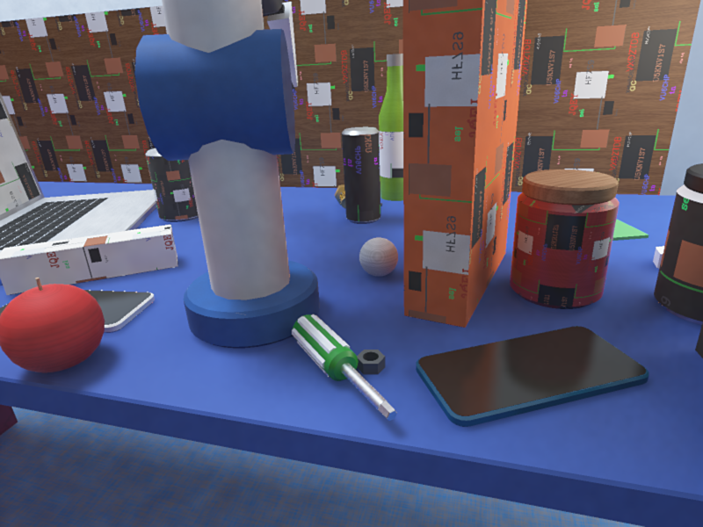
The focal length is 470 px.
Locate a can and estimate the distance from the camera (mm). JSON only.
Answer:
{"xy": [171, 188], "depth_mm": 728}

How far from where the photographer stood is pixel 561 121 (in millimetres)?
912

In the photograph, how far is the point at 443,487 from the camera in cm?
29.2

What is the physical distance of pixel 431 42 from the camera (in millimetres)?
339

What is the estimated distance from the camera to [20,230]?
2.314ft

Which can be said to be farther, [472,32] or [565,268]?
[565,268]

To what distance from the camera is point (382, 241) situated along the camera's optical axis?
1.661 ft

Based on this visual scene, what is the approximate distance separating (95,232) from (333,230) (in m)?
0.347

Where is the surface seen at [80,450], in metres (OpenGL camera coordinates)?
(-0.817, -0.563, -1.416)

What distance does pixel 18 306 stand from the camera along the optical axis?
352 mm

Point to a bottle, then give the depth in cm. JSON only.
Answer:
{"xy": [392, 132], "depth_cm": 76.2}

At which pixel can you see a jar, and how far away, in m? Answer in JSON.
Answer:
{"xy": [563, 237], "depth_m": 0.405}

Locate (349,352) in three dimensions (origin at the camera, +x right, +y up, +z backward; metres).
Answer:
(-0.002, -0.065, -0.344)

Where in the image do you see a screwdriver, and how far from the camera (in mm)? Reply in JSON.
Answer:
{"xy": [336, 358], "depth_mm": 339}

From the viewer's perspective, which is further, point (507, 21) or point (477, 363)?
point (507, 21)

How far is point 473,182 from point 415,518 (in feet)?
3.437

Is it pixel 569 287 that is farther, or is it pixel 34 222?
pixel 34 222

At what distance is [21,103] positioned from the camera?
4.074ft

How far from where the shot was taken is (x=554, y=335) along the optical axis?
380 mm

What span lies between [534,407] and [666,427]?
78 millimetres

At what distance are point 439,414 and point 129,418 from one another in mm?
228
